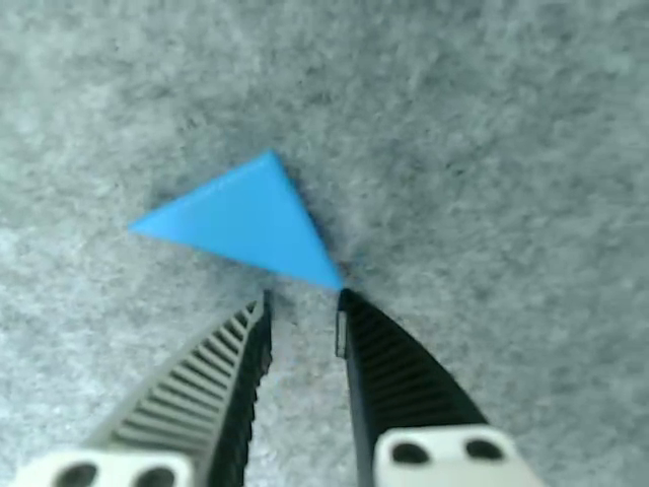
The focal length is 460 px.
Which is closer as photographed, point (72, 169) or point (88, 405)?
point (72, 169)

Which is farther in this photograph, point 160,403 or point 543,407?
point 543,407

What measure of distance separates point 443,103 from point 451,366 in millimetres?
73

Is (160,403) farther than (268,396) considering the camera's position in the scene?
No

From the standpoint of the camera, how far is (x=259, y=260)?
10.7 centimetres

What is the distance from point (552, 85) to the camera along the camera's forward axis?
0.321 ft

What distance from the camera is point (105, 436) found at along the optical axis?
0.079 meters

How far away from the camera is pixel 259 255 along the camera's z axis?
0.107 metres

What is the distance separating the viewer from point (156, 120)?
3.85 inches

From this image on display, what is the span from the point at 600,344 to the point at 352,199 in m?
0.085

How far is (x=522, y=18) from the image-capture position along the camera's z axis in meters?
0.093

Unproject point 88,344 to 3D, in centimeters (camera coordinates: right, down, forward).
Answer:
(-6.2, 2.6, 12.1)

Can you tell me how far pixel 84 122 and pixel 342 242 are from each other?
6.2 cm

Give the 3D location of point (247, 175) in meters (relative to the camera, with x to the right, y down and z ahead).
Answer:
(-0.016, -0.015, 0.099)

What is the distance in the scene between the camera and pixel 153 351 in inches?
4.85

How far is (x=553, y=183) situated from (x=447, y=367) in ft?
0.189

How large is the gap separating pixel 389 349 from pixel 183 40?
7.8 centimetres

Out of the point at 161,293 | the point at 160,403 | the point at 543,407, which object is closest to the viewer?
the point at 160,403

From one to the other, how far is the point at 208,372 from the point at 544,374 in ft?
0.317

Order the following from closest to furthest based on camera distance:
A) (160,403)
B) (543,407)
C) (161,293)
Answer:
(160,403) < (161,293) < (543,407)

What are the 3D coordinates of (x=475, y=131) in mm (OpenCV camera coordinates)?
(33, -25, 101)

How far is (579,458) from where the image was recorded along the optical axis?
5.89 inches

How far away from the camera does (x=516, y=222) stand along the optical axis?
111mm
